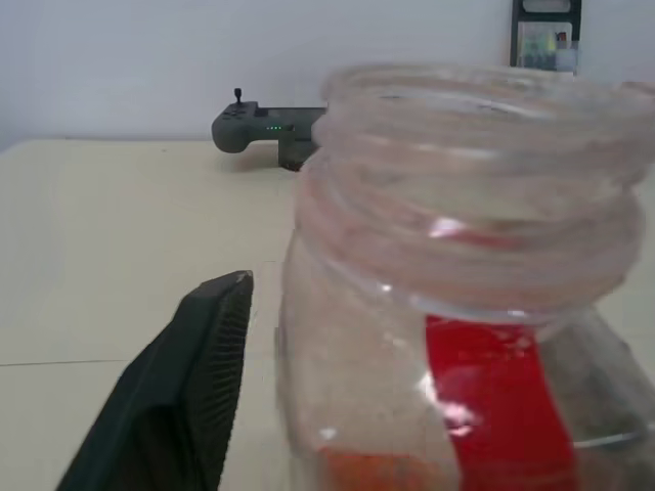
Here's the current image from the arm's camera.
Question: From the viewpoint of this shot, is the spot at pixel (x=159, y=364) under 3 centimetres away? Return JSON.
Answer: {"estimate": false}

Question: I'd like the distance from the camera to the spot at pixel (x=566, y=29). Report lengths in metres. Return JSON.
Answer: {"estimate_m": 0.475}

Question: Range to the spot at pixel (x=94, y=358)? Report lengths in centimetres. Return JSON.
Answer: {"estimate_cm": 21.4}

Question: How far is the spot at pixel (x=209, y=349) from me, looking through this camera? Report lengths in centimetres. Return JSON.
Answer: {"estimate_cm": 6.8}

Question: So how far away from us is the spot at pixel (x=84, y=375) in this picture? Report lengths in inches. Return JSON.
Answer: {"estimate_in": 8.0}

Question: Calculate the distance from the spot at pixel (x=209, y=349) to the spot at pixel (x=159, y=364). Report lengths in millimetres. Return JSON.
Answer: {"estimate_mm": 8}

